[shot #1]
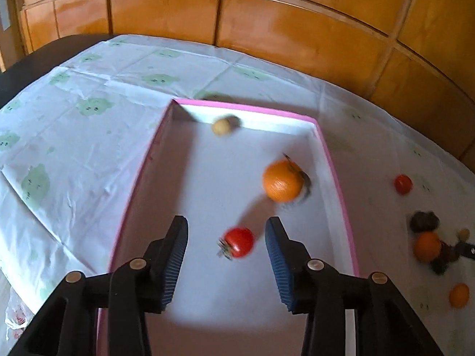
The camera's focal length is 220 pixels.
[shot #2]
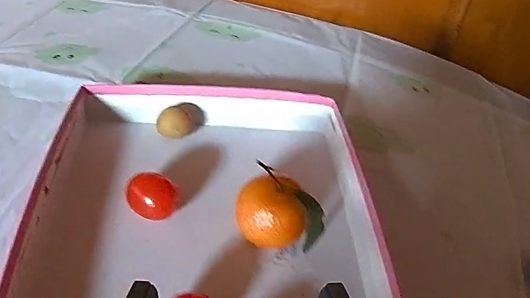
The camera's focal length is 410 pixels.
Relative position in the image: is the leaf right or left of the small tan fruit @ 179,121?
right
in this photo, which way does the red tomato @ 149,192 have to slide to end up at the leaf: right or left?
right
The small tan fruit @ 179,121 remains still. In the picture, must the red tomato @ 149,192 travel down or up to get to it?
up
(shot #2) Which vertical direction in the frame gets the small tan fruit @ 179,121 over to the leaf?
down
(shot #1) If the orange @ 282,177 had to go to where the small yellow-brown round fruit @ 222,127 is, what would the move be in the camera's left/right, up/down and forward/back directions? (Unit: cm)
left 5.4, up 5.5, forward 6.6
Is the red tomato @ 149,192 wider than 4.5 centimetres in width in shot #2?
nope
